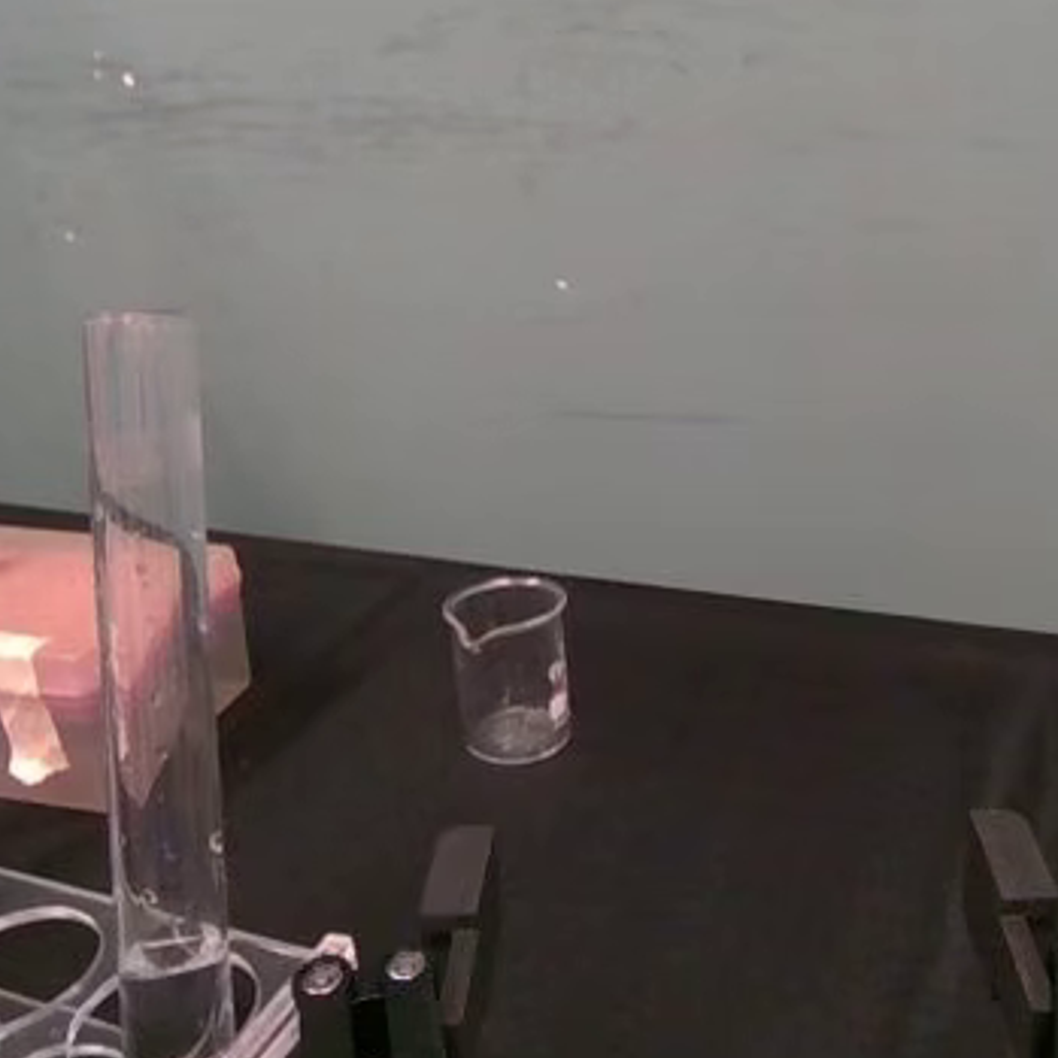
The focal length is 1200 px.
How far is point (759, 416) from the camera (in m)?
0.773
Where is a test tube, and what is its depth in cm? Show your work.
Location: (150, 759)
Edges: (105, 702), (211, 696)
Size in the image = √((211 − 105)² + (702 − 696)²) = 106 px
True size ≈ 1.9 cm
Depth = focal length × true size ÷ size in the image = 1200 × 1.9 ÷ 106 = 21.5 cm
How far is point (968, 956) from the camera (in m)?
0.301
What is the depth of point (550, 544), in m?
0.865
